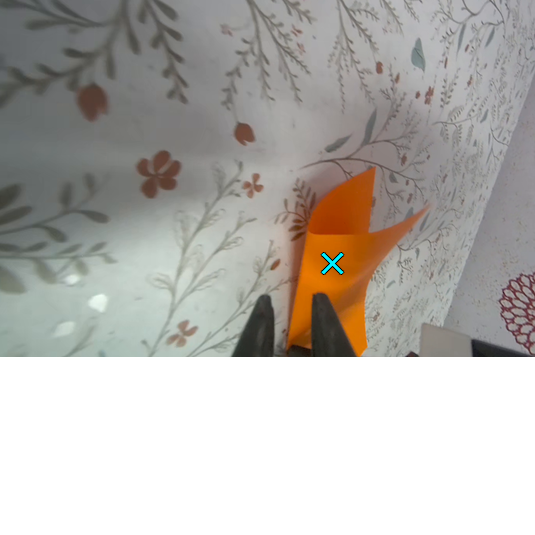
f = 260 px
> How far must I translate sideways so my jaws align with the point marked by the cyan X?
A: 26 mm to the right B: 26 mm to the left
A: 26 mm to the right
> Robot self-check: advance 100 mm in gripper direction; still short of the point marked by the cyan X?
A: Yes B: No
B: No
